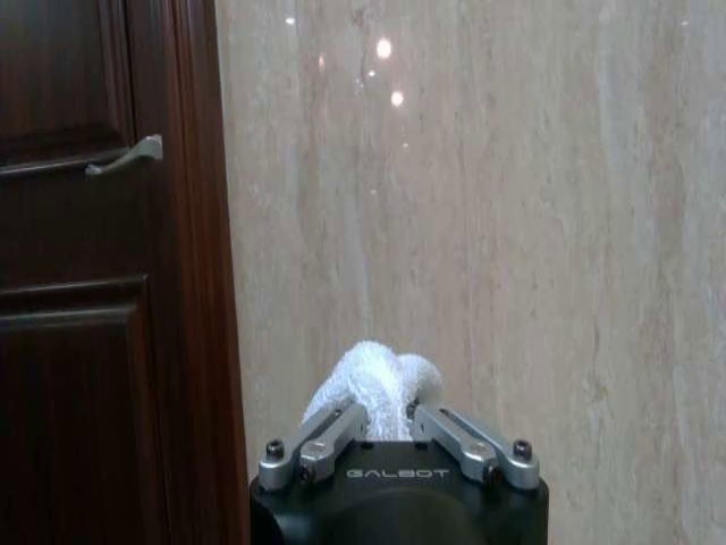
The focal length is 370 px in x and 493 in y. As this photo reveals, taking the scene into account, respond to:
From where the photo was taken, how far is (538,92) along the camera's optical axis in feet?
1.115

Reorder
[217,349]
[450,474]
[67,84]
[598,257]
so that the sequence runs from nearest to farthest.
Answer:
[450,474], [598,257], [217,349], [67,84]

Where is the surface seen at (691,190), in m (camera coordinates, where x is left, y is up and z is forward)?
(-0.286, 0.058, 0.323)

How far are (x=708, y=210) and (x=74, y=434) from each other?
820 millimetres

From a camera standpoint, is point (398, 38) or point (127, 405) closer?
point (398, 38)

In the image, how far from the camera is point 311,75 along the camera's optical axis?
1.224 feet

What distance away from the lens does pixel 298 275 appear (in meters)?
0.385

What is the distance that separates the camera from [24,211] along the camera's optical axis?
1.805ft

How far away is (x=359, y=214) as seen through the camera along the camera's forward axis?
1.221 feet

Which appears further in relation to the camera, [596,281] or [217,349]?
[217,349]

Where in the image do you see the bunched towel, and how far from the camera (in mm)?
(376, 390), 179 mm

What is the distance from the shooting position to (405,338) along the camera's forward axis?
37.0cm

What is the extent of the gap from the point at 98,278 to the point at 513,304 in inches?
22.36

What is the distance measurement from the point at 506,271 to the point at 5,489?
2.611ft

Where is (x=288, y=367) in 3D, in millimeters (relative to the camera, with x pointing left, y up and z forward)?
(84, -71, 392)

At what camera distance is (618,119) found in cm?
33.0

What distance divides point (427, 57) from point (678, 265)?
270 mm

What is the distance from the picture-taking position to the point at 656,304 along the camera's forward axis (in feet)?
1.087
